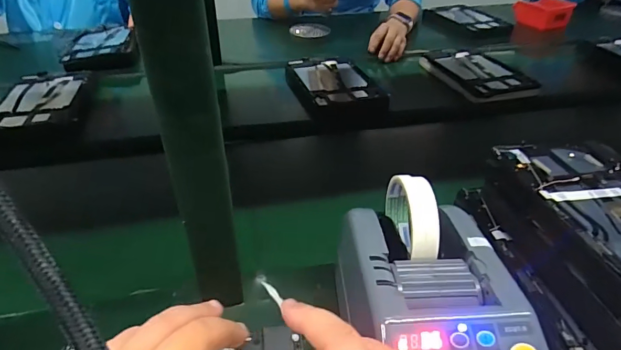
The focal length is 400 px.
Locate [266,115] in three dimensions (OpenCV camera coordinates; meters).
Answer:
(-0.114, -0.154, 1.032)

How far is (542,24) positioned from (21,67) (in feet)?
5.309

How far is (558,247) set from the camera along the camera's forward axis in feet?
1.081

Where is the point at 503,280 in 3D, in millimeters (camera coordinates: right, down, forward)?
(136, 74, 280)

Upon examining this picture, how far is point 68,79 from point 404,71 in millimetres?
783

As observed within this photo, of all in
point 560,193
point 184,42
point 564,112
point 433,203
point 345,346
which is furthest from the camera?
point 564,112

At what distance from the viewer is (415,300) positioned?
27.5cm

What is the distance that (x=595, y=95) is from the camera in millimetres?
1114

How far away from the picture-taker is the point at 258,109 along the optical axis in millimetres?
1029

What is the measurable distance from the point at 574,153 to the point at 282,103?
2.339 ft

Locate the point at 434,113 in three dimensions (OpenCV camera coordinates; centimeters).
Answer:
(33.5, -16.7, 107.7)

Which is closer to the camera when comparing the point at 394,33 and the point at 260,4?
the point at 394,33

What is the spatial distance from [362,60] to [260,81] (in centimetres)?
27.3

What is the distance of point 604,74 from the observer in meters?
1.073

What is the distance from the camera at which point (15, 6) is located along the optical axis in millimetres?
1198

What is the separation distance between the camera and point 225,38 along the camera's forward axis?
4.120 ft

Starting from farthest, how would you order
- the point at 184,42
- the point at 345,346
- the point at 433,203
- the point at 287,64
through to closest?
the point at 287,64 > the point at 433,203 > the point at 184,42 > the point at 345,346

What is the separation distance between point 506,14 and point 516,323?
1686 mm

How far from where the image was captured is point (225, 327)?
217 mm

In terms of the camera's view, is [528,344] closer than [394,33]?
Yes

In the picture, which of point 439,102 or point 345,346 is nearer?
point 345,346

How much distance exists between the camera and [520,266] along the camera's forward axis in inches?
14.36
